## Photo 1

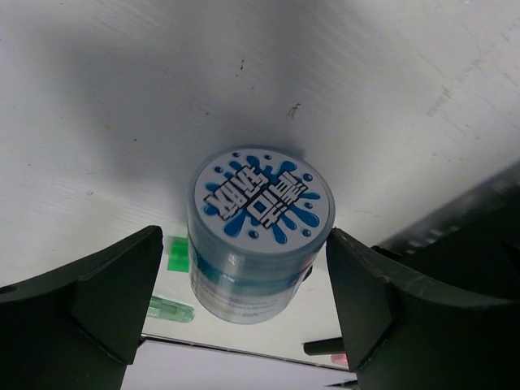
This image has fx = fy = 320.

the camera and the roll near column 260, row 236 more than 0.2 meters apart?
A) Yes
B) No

B) No

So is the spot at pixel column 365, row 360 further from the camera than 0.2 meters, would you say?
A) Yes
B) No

B) No

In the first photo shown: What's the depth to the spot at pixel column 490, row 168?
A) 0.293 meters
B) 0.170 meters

B) 0.170 meters

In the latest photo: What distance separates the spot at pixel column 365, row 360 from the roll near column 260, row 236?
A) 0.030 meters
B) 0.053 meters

B) 0.053 meters

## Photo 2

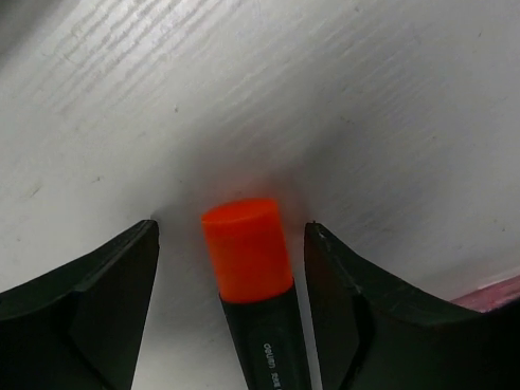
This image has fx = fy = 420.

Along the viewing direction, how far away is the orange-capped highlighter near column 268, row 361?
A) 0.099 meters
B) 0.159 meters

B) 0.159 meters

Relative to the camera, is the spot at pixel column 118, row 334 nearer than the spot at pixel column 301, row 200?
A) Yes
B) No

A) Yes

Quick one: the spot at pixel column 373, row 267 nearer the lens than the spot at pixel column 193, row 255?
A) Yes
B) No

A) Yes

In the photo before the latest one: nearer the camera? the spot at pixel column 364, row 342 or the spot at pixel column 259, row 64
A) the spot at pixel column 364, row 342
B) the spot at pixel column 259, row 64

A) the spot at pixel column 364, row 342

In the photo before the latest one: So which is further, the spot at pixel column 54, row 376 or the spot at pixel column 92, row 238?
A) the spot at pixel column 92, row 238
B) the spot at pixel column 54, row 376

A) the spot at pixel column 92, row 238

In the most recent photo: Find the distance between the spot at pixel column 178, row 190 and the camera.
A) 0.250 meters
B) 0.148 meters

B) 0.148 meters

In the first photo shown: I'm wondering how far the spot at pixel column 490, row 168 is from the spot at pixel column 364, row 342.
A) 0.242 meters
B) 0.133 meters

B) 0.133 meters

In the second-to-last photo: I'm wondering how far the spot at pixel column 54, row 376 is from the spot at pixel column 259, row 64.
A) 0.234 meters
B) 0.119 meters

B) 0.119 meters

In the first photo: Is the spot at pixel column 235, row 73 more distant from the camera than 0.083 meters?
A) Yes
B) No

A) Yes

